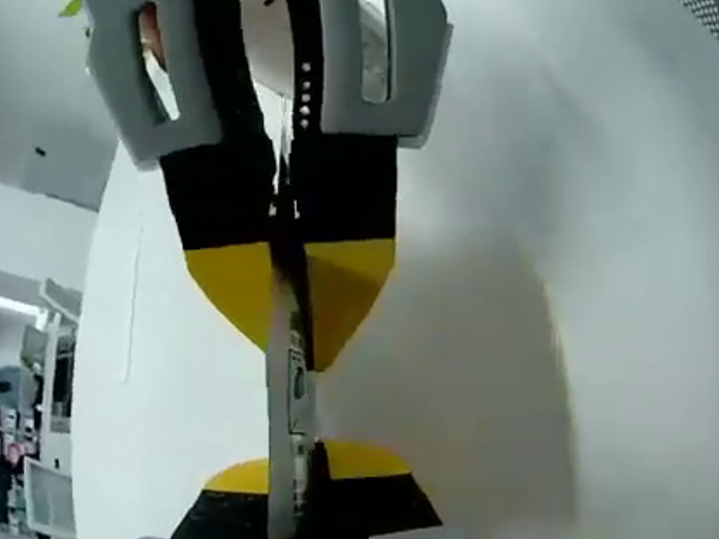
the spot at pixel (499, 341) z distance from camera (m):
0.118
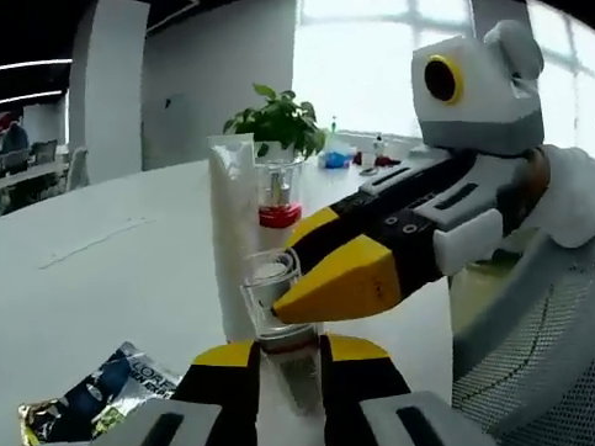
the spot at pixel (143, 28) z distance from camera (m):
2.052
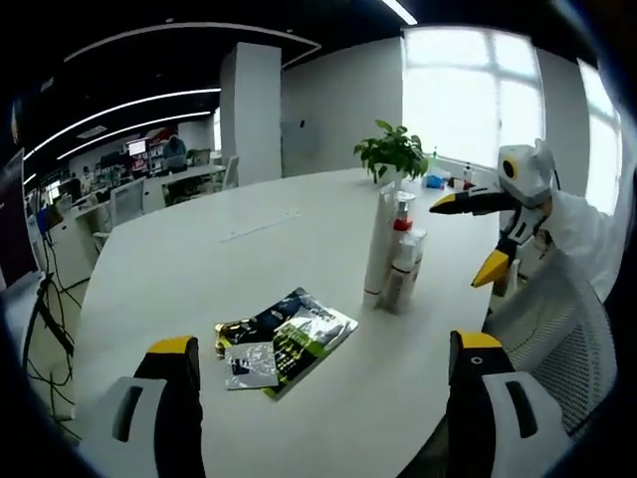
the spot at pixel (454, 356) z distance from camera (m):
0.077
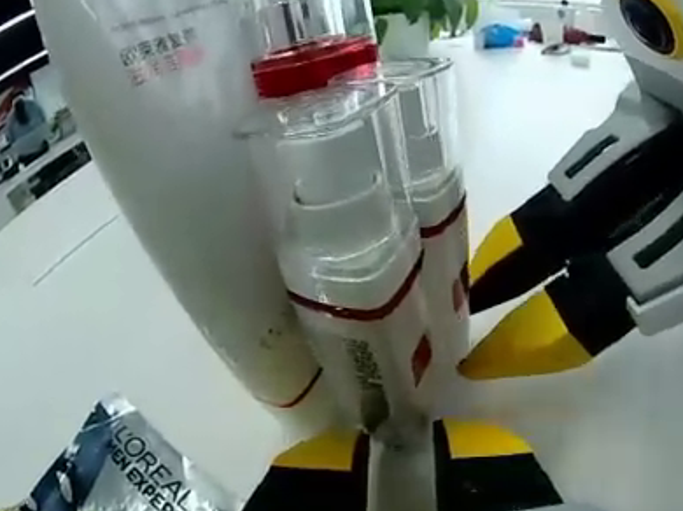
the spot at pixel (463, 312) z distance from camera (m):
0.119
